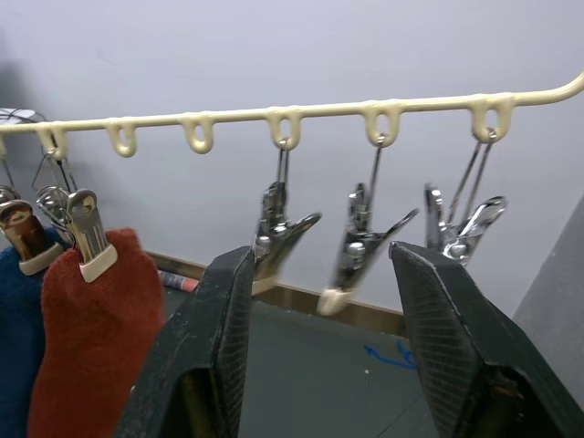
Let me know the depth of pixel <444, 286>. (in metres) 0.074 m from the camera.
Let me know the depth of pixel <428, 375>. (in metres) 0.077 m from the camera.
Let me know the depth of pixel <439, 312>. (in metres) 0.073 m from the camera.
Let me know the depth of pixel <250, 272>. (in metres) 0.094 m from the camera.
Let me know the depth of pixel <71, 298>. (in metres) 0.165 m from the camera.
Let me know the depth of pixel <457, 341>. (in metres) 0.067 m from the camera.
